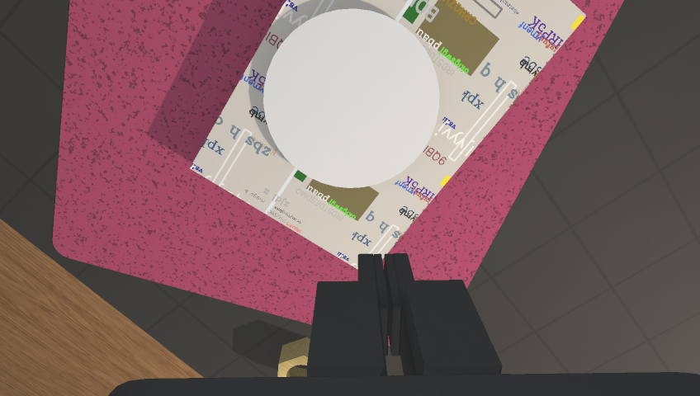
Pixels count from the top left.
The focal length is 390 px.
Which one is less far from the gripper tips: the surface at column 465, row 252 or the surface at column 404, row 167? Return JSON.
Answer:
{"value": "surface at column 404, row 167"}
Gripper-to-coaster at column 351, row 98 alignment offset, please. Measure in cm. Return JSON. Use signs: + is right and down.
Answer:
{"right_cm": -1.0, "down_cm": -4.3}
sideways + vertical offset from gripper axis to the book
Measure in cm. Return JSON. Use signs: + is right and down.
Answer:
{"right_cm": 5.1, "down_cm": -4.1}
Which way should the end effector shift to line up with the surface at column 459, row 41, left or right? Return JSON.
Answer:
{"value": "right"}
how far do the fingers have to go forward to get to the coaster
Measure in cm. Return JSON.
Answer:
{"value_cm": 8.8}
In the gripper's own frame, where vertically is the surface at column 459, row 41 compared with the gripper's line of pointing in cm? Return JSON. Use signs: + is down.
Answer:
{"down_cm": -6.9}
